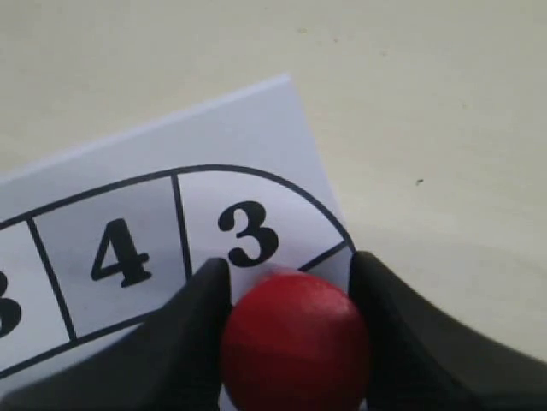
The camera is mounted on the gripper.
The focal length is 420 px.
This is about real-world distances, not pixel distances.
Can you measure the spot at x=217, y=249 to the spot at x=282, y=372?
2.4 inches
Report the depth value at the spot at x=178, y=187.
6.0 inches
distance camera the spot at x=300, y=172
6.1 inches
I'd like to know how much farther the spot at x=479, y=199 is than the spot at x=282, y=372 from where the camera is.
2.4 inches
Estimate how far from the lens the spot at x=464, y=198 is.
6.1 inches
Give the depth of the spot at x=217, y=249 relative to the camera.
5.8 inches
